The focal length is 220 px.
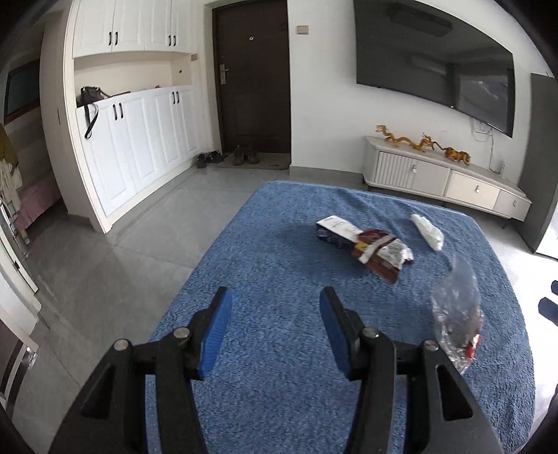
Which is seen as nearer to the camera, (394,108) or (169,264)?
(169,264)

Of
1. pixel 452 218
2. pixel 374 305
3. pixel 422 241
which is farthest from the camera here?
pixel 452 218

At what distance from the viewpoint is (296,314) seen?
0.246 m

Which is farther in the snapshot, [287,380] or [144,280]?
[144,280]

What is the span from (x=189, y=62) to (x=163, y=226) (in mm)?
1851

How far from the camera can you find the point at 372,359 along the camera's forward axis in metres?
0.061

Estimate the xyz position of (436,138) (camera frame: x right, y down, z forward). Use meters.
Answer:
(1.230, -0.746, 1.174)

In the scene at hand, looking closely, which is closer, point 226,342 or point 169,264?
point 226,342

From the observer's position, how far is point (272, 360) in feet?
0.656

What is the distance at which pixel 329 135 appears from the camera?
4.890 feet

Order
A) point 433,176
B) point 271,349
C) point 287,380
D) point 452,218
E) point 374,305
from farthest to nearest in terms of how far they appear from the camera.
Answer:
point 433,176 > point 452,218 > point 374,305 > point 271,349 > point 287,380

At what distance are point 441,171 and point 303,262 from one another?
1.465 meters

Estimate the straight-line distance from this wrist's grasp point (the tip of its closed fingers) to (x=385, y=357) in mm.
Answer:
81

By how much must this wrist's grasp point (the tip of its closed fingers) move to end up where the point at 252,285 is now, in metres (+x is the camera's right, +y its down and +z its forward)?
(-0.032, 0.032, 0.153)

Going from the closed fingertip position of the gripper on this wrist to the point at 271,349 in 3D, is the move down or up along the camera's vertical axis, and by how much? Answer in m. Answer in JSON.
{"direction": "down", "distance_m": 0.090}

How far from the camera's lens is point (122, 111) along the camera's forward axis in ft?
3.555

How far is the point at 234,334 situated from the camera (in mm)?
225

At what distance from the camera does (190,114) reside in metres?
1.892

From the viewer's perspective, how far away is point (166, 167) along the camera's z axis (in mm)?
1775

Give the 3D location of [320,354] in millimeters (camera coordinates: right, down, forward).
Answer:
(48, 129, 204)

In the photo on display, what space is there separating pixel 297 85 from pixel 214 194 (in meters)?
1.074

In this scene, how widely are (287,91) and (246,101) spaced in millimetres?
490

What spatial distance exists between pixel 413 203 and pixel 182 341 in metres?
0.547

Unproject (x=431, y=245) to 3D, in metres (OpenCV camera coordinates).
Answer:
(0.288, 0.018, 0.318)

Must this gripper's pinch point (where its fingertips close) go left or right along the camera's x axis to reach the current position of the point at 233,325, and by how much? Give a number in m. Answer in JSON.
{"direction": "left", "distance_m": 0.050}

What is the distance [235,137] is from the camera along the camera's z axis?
2303 mm

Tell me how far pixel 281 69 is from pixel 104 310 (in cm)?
241.0
